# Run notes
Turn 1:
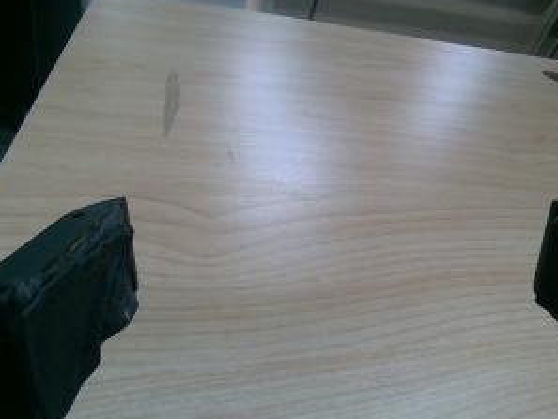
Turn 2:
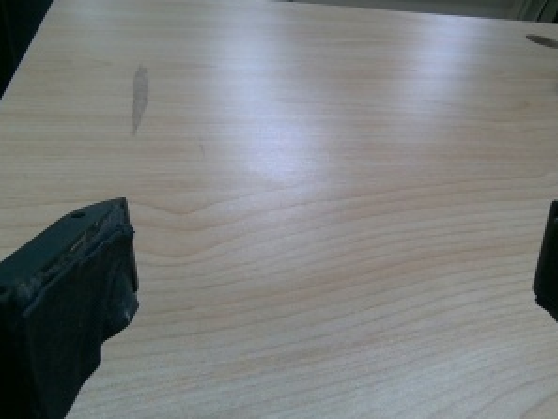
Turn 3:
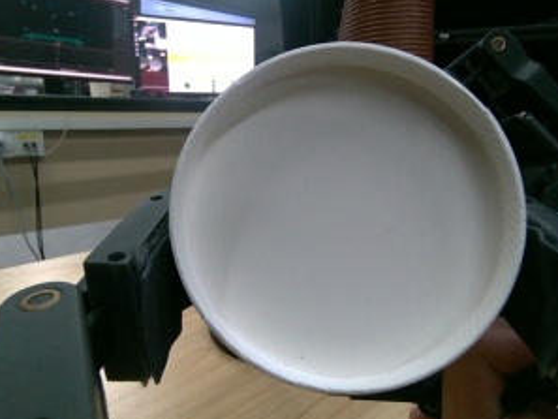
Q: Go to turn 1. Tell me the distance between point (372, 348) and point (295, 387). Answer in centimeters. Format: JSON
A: {"answer_cm": 3.4}
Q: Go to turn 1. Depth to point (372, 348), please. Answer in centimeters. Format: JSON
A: {"answer_cm": 14.7}
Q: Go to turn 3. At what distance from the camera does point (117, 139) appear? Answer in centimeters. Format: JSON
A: {"answer_cm": 153.5}
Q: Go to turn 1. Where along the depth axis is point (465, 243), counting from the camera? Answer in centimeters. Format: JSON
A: {"answer_cm": 20.5}
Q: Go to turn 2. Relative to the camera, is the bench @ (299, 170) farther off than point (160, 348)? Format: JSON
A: {"answer": true}
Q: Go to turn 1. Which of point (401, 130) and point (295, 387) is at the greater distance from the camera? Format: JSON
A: {"answer": "point (401, 130)"}
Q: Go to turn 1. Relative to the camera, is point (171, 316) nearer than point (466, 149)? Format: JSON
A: {"answer": true}
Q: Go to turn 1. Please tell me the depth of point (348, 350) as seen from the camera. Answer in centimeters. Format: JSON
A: {"answer_cm": 14.5}
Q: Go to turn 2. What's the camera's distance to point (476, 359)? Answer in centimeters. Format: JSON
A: {"answer_cm": 14.2}
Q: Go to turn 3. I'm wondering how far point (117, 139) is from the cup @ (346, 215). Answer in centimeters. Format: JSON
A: {"answer_cm": 159.3}
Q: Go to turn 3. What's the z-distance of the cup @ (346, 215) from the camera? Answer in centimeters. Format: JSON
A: {"answer_cm": 8.9}
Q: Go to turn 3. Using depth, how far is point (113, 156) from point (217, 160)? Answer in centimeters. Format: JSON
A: {"answer_cm": 158.6}
